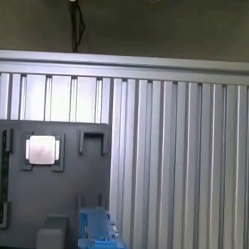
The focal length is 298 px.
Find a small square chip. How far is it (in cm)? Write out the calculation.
Position in the image: (43, 149)
Endpoints: (26, 150), (60, 150)
Apparent size = 60 - 26 = 34 px
Real size: about 5.0 cm
Distance = focal length * real size / apparent size = 298 * 5.0 / 34 = 43.8 cm
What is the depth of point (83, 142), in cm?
42.2
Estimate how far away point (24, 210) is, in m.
0.442
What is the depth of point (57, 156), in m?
0.434
